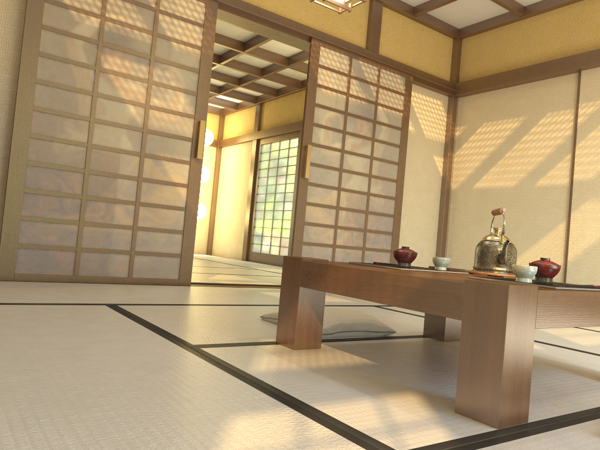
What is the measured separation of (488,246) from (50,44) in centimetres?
304

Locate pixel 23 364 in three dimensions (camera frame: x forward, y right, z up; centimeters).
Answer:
(145, -77, -39)

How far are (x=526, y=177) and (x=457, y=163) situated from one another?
0.87 meters

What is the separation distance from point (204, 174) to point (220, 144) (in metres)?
1.08

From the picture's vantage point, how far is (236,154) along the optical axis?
10183 millimetres

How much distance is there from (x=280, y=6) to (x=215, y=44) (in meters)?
2.43

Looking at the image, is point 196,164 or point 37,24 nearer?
point 37,24

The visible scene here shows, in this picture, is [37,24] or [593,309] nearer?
[593,309]

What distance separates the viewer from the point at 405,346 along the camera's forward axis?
7.39 feet

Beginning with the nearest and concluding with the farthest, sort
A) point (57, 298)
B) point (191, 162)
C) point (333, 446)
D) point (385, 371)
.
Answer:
point (333, 446) < point (385, 371) < point (57, 298) < point (191, 162)

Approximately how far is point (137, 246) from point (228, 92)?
602 cm

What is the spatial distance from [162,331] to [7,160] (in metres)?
2.07

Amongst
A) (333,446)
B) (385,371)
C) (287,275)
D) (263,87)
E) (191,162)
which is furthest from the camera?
(263,87)

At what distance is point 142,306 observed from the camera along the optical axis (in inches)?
107

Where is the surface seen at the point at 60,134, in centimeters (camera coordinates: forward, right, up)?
(349, -161, 61)

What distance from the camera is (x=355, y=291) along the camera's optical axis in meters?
1.72

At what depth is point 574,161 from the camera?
15.6ft

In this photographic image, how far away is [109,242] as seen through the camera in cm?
370

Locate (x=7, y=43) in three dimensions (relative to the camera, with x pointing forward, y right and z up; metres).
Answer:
(3.39, -1.91, 1.19)

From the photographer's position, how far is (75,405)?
3.79ft

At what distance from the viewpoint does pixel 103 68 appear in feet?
11.9

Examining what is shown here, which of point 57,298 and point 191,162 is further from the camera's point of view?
point 191,162

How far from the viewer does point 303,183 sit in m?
4.65
